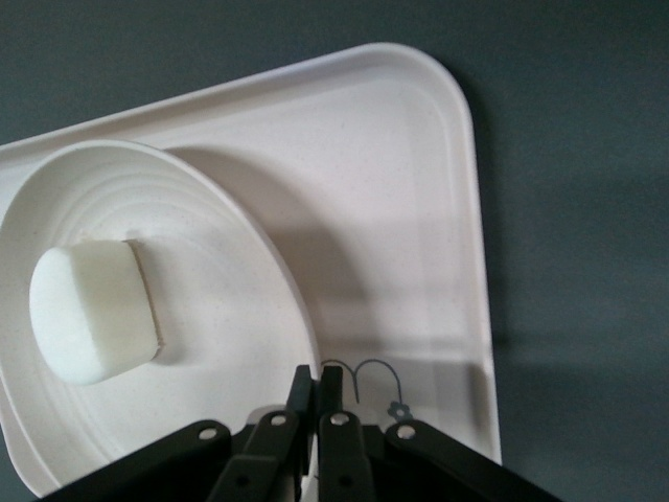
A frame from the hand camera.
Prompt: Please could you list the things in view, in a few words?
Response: Tray, plate, white bun-like item, black gripper

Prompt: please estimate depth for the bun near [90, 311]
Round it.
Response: Seen from the camera, the bun near [90, 311] lies at a depth of 16 centimetres.

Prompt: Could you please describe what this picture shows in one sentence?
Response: A black gripper is positioned over a pale tray holding a round plate with a soft-looking white item on it, all on a dark surface.

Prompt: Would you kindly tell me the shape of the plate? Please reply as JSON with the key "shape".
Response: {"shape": "round"}

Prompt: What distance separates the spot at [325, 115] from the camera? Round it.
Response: The z-distance from the camera to the spot at [325, 115] is 16 centimetres.

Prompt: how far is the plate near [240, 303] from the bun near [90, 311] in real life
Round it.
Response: The bun near [90, 311] and the plate near [240, 303] sit about 6 centimetres from each other.

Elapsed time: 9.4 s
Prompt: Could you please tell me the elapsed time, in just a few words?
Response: 9.4 s

